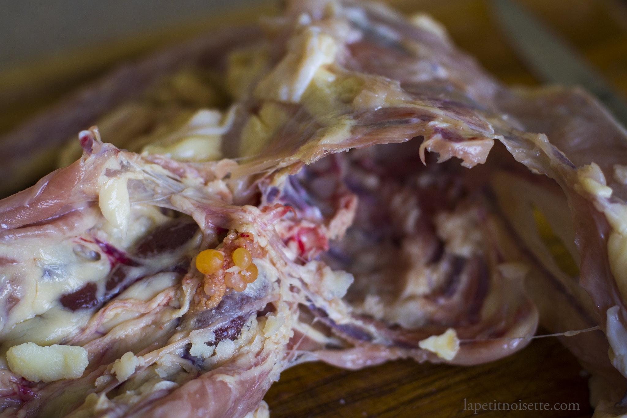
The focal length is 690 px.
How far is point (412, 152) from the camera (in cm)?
28.1
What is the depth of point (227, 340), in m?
0.201
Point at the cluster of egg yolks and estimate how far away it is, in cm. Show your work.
Position in the image: (239, 259)
Edge pixels: (196, 257), (258, 274)
Size in pixels = √((258 − 196)² + (274 − 257)²) = 64 px
True size ≈ 1.8 cm
Distance from the camera = focal length × true size / size in pixels = 690 × 1.8 / 64 = 19.4 cm
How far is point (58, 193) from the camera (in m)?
0.200
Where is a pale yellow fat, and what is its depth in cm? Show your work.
Position in the image: (47, 361)
Edge pixels: (7, 359), (88, 363)
Size in pixels = √((88 − 7)² + (363 − 359)²) = 81 px
True size ≈ 2.3 cm
Distance from the camera = focal length × true size / size in pixels = 690 × 2.3 / 81 = 19.6 cm
